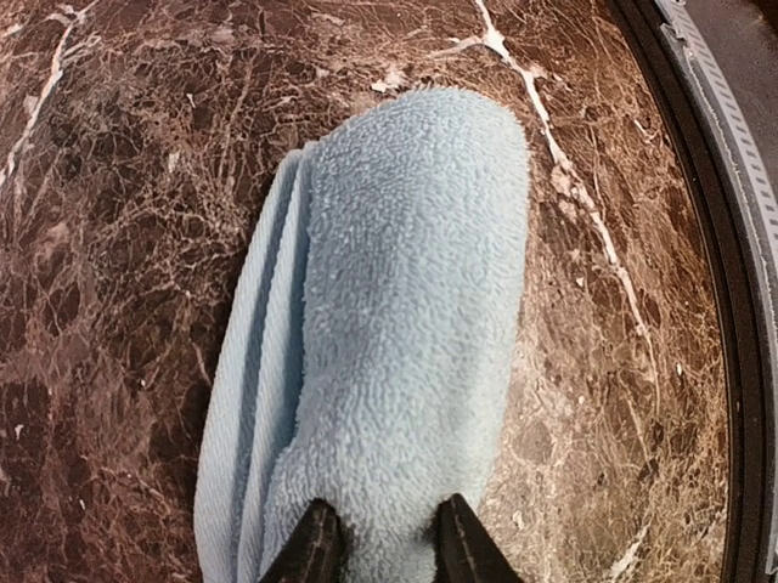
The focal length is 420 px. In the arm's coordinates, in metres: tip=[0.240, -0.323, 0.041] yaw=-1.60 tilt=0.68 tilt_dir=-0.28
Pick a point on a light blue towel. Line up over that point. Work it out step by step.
Light blue towel: pixel (371, 330)
Where the gripper would land: (389, 513)
Error right in the image ≈ -0.007 m
Error up in the image ≈ 0.043 m
Image right, in the arm's axes = (cos(yaw), sin(yaw)) = (cos(-1.60), sin(-1.60)) = (-0.029, -1.000)
Image up, in the arm's axes = (-sin(yaw), cos(yaw)) = (1.000, -0.029)
Move = error right × image right + error up × image up = -0.007 × (-0.029, -1.000) + 0.043 × (1.000, -0.029) = (0.043, 0.006) m
New position = tip + move = (0.240, -0.323) + (0.043, 0.006) = (0.283, -0.317) m
Distance to move = √(0.043² + 0.006²) = 0.043 m
Lined up already (within 0.02 m)? 0.043 ≥ 0.02, so no
